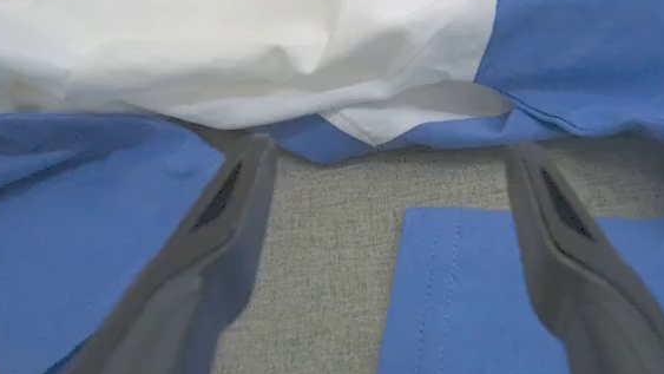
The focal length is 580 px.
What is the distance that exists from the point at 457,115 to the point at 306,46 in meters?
0.059

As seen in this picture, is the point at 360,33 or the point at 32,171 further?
the point at 32,171

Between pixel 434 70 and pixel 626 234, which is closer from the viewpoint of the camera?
pixel 626 234

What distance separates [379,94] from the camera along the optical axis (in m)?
0.201

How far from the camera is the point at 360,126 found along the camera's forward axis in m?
0.207

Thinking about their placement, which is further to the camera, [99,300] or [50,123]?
[50,123]

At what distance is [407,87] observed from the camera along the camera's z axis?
19.9cm

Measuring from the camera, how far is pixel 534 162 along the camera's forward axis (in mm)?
99

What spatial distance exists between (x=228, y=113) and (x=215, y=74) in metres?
0.015

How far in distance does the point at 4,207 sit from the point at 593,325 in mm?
241

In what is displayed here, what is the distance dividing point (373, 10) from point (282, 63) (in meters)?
0.038

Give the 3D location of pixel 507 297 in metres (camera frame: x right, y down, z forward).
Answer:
(0.050, 0.031, 0.168)

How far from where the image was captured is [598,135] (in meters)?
0.180

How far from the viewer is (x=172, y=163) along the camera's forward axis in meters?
0.231

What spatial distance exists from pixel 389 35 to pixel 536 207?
0.112 meters

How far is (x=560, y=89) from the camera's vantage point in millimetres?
191

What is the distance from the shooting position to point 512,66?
7.44 inches

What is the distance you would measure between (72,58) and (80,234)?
0.067 m

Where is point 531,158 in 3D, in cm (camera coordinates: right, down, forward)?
(3.5, -0.5, 10.0)

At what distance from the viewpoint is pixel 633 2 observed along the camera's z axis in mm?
172

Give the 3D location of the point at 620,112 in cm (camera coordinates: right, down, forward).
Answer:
(9.4, -2.4, 18.2)

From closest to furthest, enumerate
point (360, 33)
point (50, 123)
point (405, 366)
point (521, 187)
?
point (521, 187) → point (405, 366) → point (360, 33) → point (50, 123)

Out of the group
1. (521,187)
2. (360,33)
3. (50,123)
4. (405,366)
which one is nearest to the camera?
(521,187)
